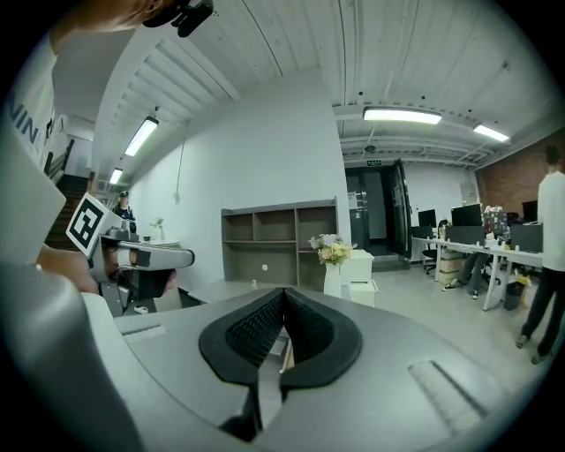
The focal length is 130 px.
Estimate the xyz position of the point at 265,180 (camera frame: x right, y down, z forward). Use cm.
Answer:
(-14.8, -35.1, 104.6)

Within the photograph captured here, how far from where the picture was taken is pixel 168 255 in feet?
0.460

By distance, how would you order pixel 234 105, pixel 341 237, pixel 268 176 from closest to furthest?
1. pixel 341 237
2. pixel 268 176
3. pixel 234 105

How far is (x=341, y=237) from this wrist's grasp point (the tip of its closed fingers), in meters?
0.659

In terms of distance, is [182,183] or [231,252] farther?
[182,183]

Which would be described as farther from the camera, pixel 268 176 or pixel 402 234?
pixel 402 234

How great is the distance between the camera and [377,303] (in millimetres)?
1590

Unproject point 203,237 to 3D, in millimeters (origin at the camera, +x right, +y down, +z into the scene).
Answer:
(-832, 139, 1261)

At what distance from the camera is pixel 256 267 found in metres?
1.051

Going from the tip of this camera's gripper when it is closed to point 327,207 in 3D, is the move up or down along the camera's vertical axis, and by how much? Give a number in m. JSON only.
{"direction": "up", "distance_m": 0.158}

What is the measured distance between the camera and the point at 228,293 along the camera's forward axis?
79.3 centimetres

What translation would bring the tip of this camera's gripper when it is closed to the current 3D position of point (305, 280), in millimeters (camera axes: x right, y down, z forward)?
(163, 358, 810)

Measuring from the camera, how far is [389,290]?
1.847 metres

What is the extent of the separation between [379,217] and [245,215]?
3.668 metres

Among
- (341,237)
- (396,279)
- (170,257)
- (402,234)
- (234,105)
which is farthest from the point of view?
(402,234)

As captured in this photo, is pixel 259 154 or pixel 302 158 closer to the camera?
pixel 302 158

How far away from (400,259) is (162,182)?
17.213 feet

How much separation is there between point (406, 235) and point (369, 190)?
1.553m

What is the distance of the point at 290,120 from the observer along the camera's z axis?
3.275 feet

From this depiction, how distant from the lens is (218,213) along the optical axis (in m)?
1.196

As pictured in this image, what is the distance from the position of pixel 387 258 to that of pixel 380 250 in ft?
1.050

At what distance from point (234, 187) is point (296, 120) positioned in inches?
31.81

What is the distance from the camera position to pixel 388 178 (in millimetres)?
3091

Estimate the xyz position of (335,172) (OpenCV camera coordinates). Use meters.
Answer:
(0.367, -0.365, 0.881)

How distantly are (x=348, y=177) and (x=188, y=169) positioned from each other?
373.2cm

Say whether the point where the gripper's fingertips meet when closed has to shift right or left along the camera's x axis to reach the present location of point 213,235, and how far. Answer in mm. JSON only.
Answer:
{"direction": "left", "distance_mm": 681}

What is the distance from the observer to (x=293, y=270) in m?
0.951
